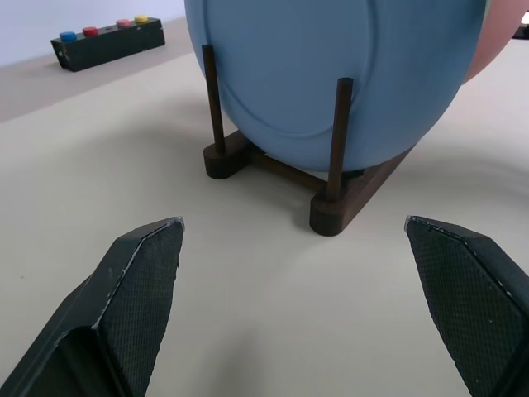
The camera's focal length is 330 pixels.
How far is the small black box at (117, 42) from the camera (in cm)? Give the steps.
True span ≈ 18.5 cm
Edges: (57, 57), (162, 31)
Apparent span = √((162 − 57)² + (57 − 31)²) = 108 px
Depth = focal length × true span / apparent span = 330 × 18.5 / 108 = 56.5 cm
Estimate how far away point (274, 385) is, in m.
0.139
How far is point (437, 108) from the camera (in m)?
0.179
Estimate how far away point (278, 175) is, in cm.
26.8
